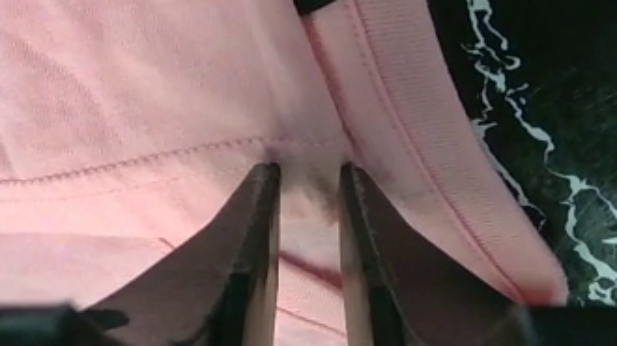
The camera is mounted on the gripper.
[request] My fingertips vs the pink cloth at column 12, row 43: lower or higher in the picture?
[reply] lower
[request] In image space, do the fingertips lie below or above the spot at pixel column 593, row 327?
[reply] above
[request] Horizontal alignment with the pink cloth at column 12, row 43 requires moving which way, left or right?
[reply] left
